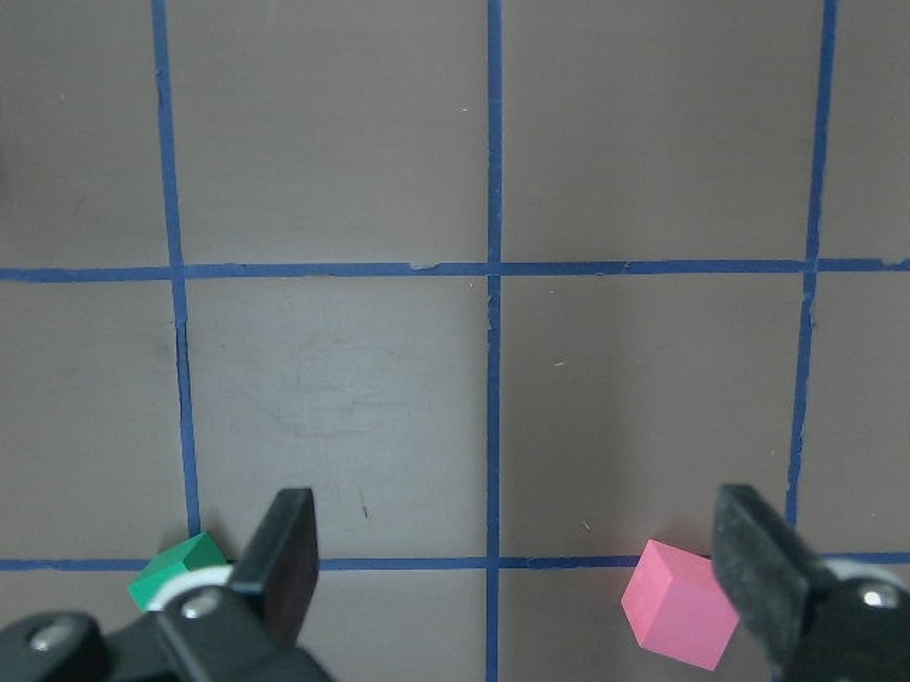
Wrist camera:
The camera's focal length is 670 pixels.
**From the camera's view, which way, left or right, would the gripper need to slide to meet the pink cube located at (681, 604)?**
right

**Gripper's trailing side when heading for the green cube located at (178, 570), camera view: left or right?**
right

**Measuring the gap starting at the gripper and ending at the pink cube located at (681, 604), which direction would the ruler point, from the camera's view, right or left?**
right

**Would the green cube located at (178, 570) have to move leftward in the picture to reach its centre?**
no

